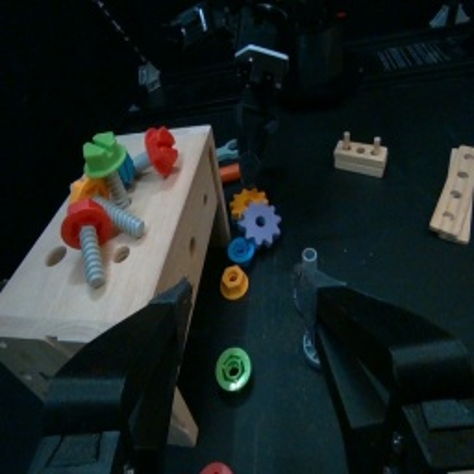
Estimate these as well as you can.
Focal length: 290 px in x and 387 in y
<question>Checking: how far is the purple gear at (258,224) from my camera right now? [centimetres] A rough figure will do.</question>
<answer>about 40 centimetres</answer>
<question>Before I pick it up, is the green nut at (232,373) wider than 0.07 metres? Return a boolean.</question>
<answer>false</answer>
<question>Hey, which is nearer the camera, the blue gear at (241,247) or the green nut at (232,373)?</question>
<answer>the green nut</answer>
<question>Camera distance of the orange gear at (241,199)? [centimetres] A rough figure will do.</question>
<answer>about 42 centimetres</answer>
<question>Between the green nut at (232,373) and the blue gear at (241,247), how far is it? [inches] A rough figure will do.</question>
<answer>about 5 inches</answer>
